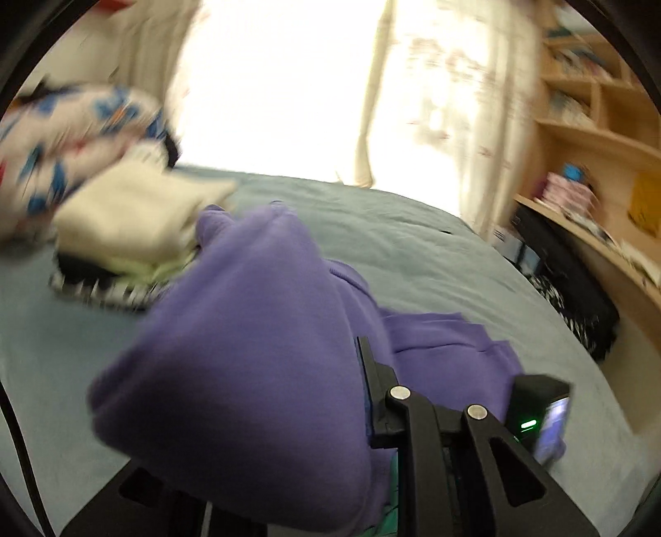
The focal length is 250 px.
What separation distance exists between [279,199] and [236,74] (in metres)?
0.777

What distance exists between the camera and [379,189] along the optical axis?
118.3cm

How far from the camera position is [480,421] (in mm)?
60

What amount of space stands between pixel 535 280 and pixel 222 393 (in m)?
1.262

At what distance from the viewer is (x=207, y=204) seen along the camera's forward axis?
1.173 feet

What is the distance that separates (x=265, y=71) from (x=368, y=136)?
0.583 meters

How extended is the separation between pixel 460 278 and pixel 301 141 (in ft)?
3.018

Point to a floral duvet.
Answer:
(61, 124)

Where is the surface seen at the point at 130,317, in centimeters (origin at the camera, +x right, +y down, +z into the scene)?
(-26.7, 5.0, 26.3)

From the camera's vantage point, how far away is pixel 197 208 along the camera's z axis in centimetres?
33.2

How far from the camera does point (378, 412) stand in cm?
7.3

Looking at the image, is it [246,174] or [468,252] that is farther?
[246,174]

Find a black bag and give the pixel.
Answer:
[570,289]

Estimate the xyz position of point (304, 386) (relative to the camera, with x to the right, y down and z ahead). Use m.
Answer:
(-0.009, 0.036, 0.082)

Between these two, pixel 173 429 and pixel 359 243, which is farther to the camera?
pixel 359 243

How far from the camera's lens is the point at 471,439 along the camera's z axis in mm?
55

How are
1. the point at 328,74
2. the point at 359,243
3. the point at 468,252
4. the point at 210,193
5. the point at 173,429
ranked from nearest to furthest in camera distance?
1. the point at 173,429
2. the point at 210,193
3. the point at 359,243
4. the point at 468,252
5. the point at 328,74

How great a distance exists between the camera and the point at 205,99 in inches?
34.74

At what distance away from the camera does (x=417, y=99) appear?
95.8 centimetres
